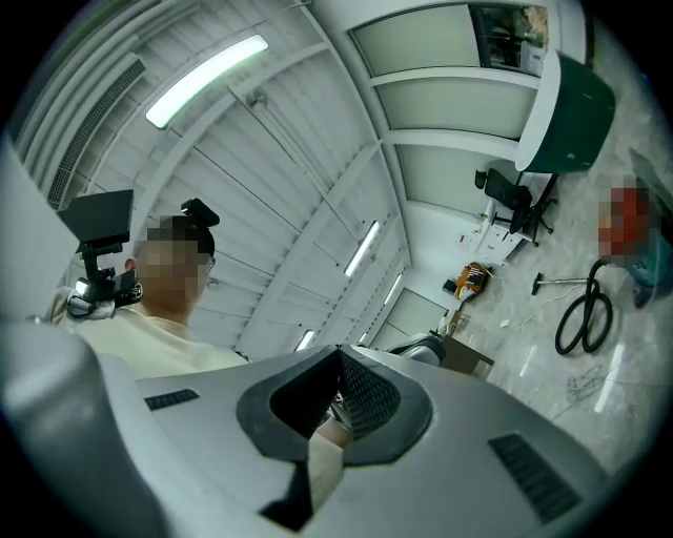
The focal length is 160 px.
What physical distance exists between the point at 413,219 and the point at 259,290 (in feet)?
12.667

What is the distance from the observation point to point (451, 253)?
12.962ft

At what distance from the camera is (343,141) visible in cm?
200.5

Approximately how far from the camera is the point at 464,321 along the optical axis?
3.936 m

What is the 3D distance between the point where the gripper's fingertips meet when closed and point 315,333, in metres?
3.765

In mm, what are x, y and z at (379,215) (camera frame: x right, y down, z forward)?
(978, -1226, 3458)

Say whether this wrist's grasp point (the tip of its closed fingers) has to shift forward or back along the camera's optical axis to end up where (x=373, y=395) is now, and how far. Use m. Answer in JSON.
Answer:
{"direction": "back", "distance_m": 0.040}

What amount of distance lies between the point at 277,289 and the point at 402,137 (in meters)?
3.021

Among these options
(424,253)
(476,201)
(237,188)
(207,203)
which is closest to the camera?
(207,203)

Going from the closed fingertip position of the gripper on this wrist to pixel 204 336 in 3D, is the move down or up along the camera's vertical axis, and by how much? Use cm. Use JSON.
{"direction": "down", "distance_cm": 82.2}

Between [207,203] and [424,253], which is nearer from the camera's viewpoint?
[207,203]

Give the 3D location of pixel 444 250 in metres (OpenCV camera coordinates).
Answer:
(3.100, -0.554, 4.059)

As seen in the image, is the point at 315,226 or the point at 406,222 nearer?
the point at 315,226

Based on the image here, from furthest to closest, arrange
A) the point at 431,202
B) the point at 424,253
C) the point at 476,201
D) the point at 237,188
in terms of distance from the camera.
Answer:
the point at 424,253
the point at 431,202
the point at 476,201
the point at 237,188

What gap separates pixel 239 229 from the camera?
5.110ft

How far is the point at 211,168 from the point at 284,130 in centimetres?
88.9

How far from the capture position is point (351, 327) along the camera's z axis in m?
4.831

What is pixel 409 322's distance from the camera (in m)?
5.313

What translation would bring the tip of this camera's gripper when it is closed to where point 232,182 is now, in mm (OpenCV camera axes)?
(-1010, -921, 1200)

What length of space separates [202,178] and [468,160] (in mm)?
3444

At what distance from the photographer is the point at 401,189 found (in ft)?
10.371

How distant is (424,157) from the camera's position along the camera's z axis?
7.382 feet

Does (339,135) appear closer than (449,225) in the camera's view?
Yes

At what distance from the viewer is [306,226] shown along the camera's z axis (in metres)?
2.188

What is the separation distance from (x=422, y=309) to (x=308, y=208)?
523.5cm

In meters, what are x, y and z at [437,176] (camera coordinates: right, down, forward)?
(1.887, -1.741, 2.417)

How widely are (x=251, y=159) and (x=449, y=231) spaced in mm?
4058
